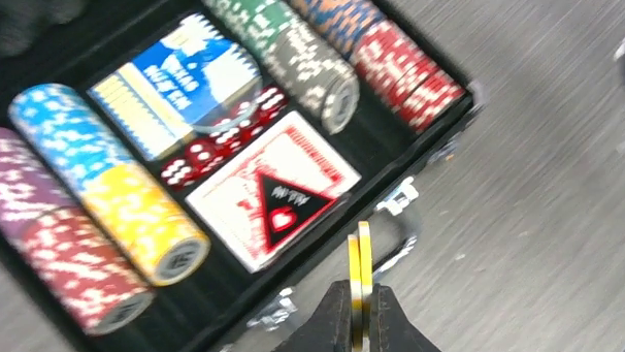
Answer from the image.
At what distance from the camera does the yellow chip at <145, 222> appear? 25.3 centimetres
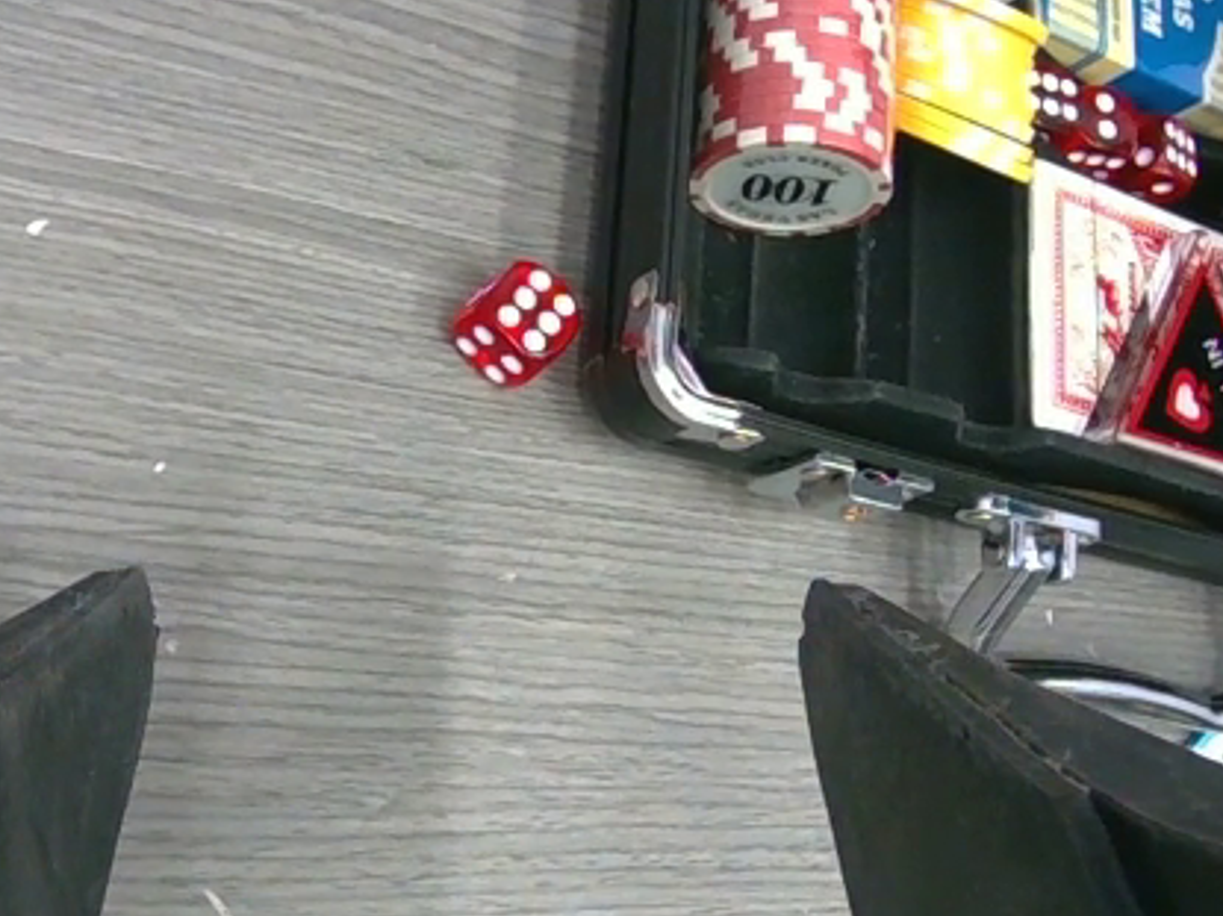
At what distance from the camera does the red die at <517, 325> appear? 23.3 centimetres
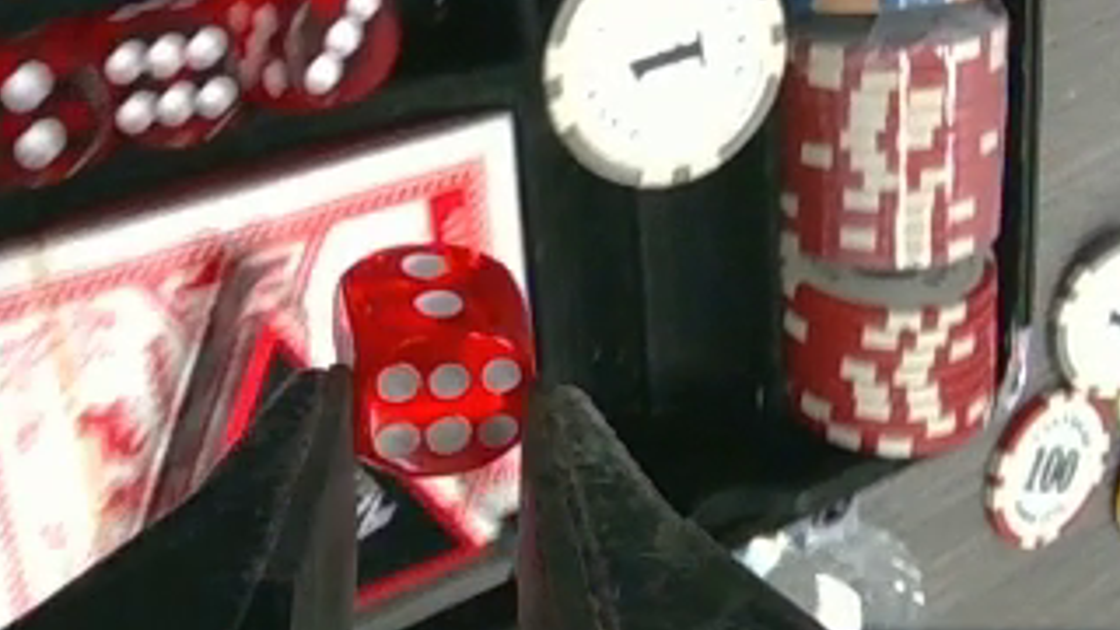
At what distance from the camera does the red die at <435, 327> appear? 15.0 centimetres
